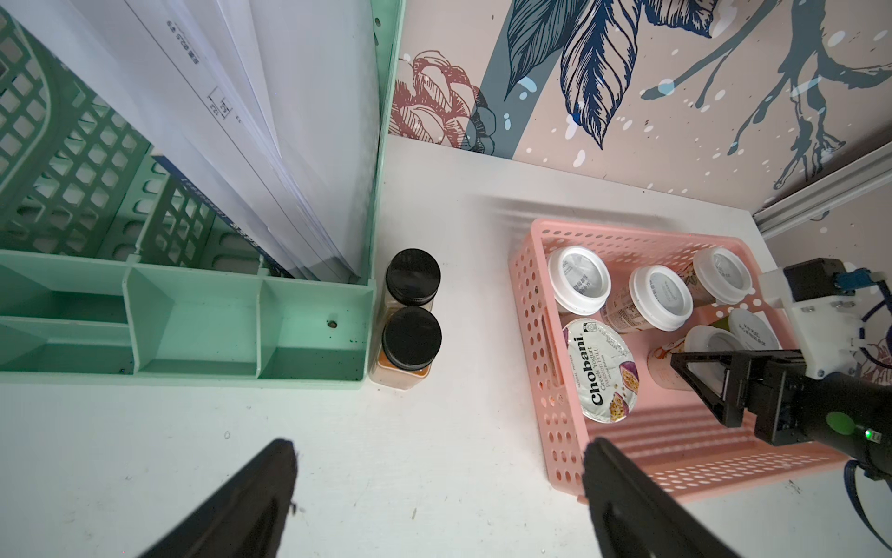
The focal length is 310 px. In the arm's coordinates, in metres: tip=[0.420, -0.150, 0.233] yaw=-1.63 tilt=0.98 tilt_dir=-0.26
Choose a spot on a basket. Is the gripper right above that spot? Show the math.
Basket: pixel (698, 458)
Where the gripper would land: (371, 448)
Gap right in the image ~ 0.378 m
Gap up in the image ~ -0.012 m
Image right, in the arm's axes = (cos(yaw), sin(yaw)) = (cos(-1.63), sin(-1.63)) = (-0.059, -0.998)
Image up, in the arm's axes = (-sin(yaw), cos(yaw)) = (0.998, -0.059)
Move = gap right * image right + gap up * image up = 0.378 * (-0.059, -0.998) + (-0.012) * (0.998, -0.059) = (-0.034, -0.377) m
Target = tip + move = (0.420, -0.150) + (-0.034, -0.377) = (0.386, -0.527) m
Distance to move = sqrt((-0.034)**2 + (-0.377)**2) = 0.379 m
Lined up (within 0.02 m)? 0.379 >= 0.02, so no
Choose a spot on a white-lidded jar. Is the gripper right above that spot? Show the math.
White-lidded jar: pixel (577, 270)
Where the gripper would land: (371, 448)
Gap right in the image ~ 0.195 m
Gap up in the image ~ 0.158 m
Image right, in the arm's axes = (cos(yaw), sin(yaw)) = (cos(-1.63), sin(-1.63)) = (-0.059, -0.998)
Image up, in the arm's axes = (-sin(yaw), cos(yaw)) = (0.998, -0.059)
Move = gap right * image right + gap up * image up = 0.195 * (-0.059, -0.998) + 0.158 * (0.998, -0.059) = (0.146, -0.204) m
Target = tip + move = (0.420, -0.150) + (0.146, -0.204) = (0.566, -0.354) m
Distance to move = sqrt(0.146**2 + (-0.204)**2) = 0.251 m
Lined up (within 0.02 m)? 0.251 >= 0.02, so no
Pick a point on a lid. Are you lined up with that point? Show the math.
Lid: pixel (413, 270)
Where the gripper would land: (371, 448)
Gap right in the image ~ 0.011 m
Gap up in the image ~ 0.117 m
Image right, in the arm's axes = (cos(yaw), sin(yaw)) = (cos(-1.63), sin(-1.63)) = (-0.059, -0.998)
Image up, in the arm's axes = (-sin(yaw), cos(yaw)) = (0.998, -0.059)
Move = gap right * image right + gap up * image up = 0.011 * (-0.059, -0.998) + 0.117 * (0.998, -0.059) = (0.116, -0.018) m
Target = tip + move = (0.420, -0.150) + (0.116, -0.018) = (0.536, -0.168) m
Distance to move = sqrt(0.116**2 + (-0.018)**2) = 0.117 m
Lined up (within 0.02 m)? 0.117 >= 0.02, so no
